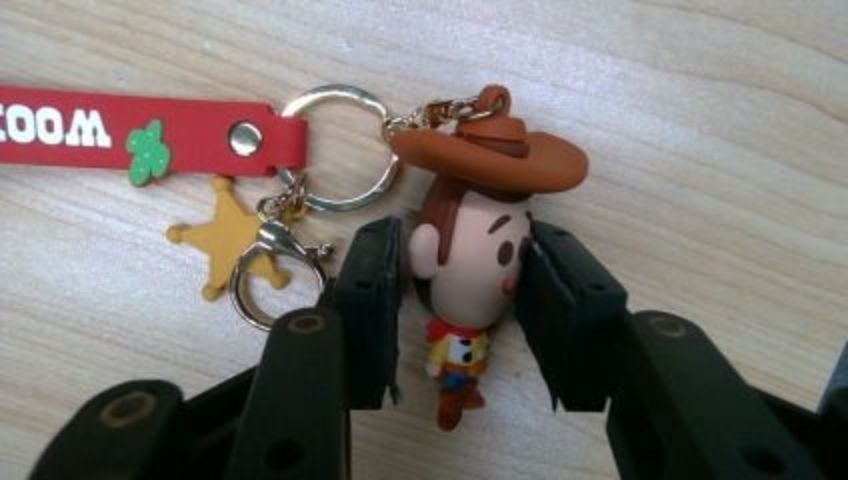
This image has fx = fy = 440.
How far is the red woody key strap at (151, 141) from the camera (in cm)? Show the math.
Actual size ≈ 1.9 cm
Edge pixels: (149, 183), (154, 98)
Size in pixels = √((154 - 149)² + (183 - 98)²) = 85 px
Distance from the camera = focal length · actual size / size in pixels = 440 · 1.9 / 85 = 9.8 cm
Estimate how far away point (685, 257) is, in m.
0.115
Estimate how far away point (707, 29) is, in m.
0.109
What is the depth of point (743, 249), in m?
0.116
